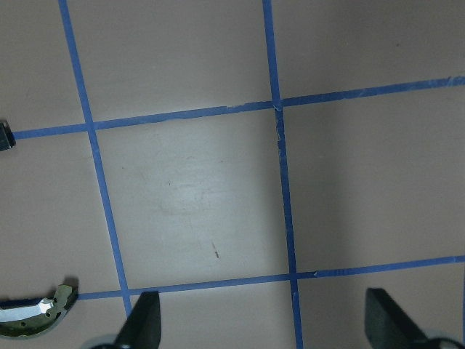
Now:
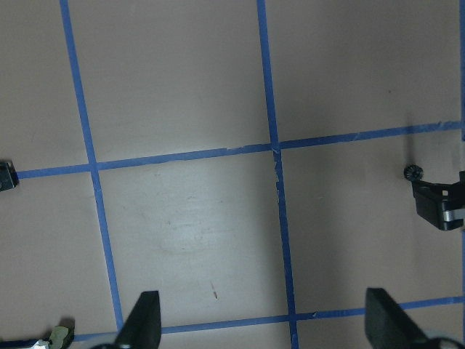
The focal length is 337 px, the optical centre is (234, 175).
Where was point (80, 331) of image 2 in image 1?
[84, 290]
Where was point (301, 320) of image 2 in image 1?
[302, 278]
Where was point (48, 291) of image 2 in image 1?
[51, 252]
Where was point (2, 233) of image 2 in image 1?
[2, 194]
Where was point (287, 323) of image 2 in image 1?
[288, 281]
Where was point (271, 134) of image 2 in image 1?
[273, 91]
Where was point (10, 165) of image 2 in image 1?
[5, 125]
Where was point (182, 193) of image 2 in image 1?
[182, 152]
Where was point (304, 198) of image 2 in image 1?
[306, 158]
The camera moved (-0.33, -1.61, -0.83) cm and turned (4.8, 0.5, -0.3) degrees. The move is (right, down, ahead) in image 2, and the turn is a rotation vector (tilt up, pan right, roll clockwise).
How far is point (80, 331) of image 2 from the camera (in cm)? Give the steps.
Match in image 1: (84, 290)
Lens distortion: small
Corrected for the turn = (84, 290) rotated by (-4.8, -0.5, 0.3) degrees = (75, 322)
Disparity in y = 322 - 331 = -9 px, too small to triangulate
Depth by eye ≈ 47.9 cm
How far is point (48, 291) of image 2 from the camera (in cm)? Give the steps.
Match in image 1: (51, 252)
Lens distortion: small
Corrected for the turn = (51, 252) rotated by (-4.8, -0.5, 0.3) degrees = (42, 282)
Disparity in y = 282 - 291 = -9 px, too small to triangulate
Depth by eye ≈ 47.1 cm
